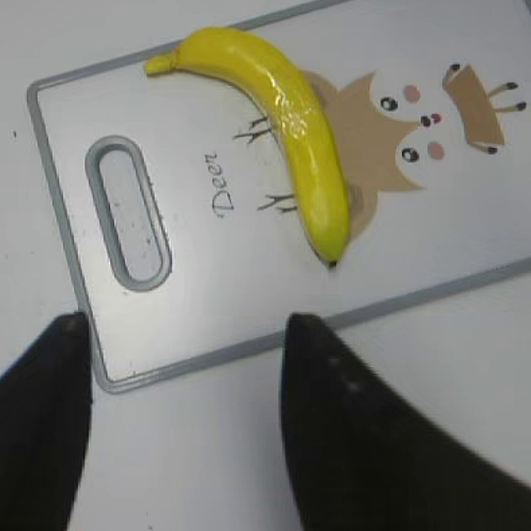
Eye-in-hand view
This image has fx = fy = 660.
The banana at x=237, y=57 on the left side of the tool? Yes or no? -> no
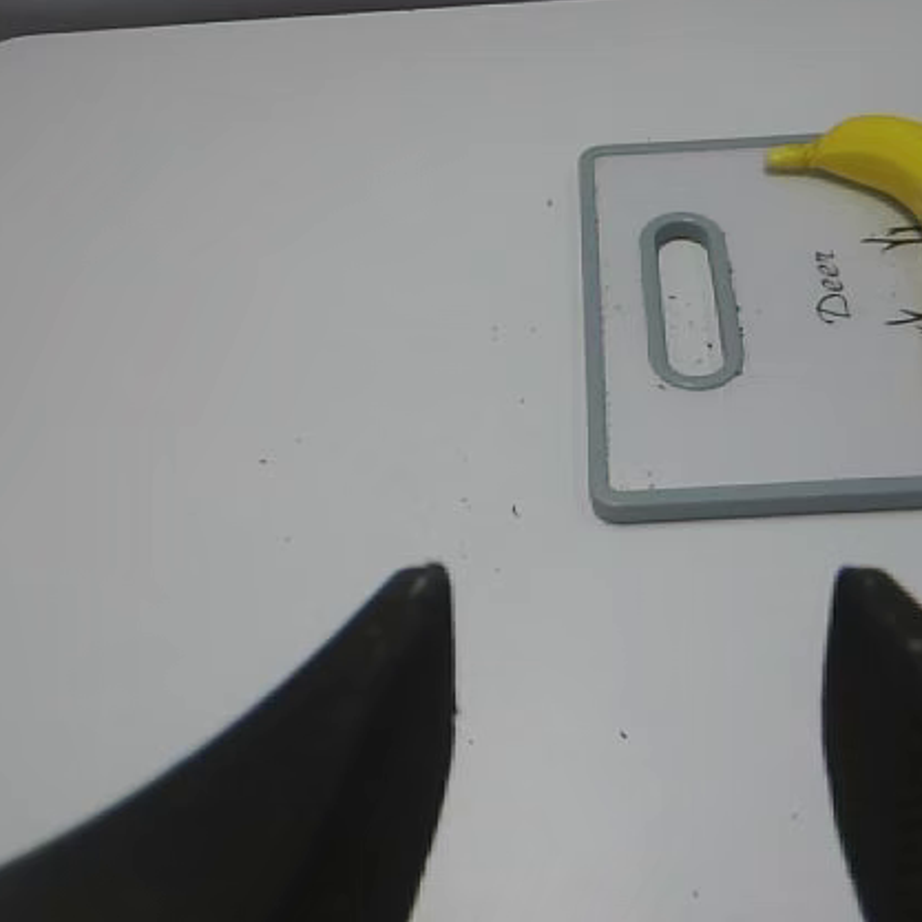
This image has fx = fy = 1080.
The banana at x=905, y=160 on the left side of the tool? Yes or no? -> no
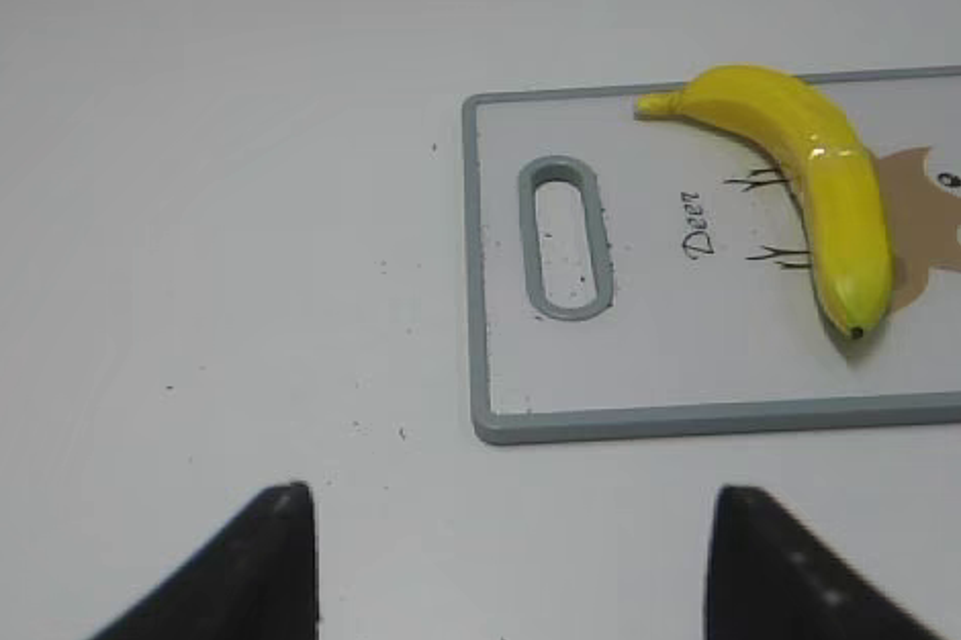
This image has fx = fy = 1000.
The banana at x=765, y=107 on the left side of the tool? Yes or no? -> no
